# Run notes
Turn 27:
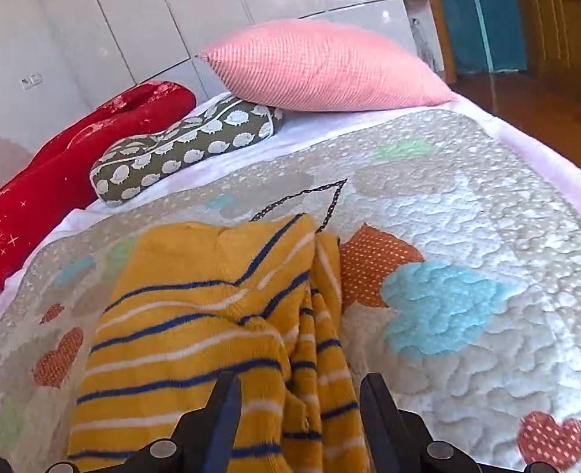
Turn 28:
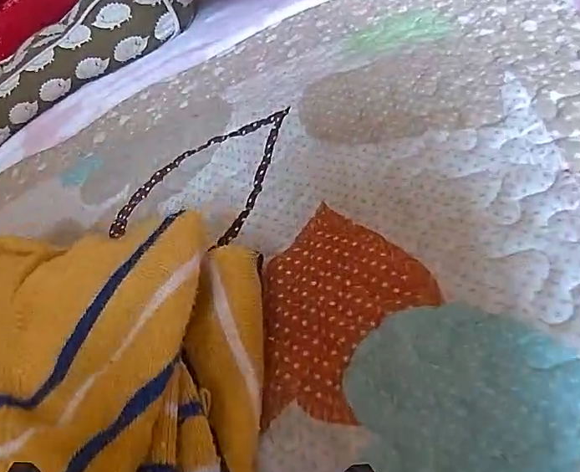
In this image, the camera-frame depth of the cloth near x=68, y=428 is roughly 0.13 m.
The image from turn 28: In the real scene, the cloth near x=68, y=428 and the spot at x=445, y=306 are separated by 0.13 m, point to point.
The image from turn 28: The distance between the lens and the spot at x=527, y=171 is 0.20 m.
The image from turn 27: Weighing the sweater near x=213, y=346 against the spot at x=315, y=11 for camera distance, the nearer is the sweater near x=213, y=346.
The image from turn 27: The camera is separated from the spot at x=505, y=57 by 2.32 m.
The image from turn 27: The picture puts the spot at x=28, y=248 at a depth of 0.67 m.
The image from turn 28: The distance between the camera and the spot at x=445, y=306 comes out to 0.17 m.
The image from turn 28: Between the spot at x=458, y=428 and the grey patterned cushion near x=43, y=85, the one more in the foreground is the spot at x=458, y=428.
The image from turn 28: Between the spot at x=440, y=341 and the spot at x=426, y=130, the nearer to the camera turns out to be the spot at x=440, y=341.
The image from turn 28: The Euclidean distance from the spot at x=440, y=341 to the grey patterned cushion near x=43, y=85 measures 0.54 m.
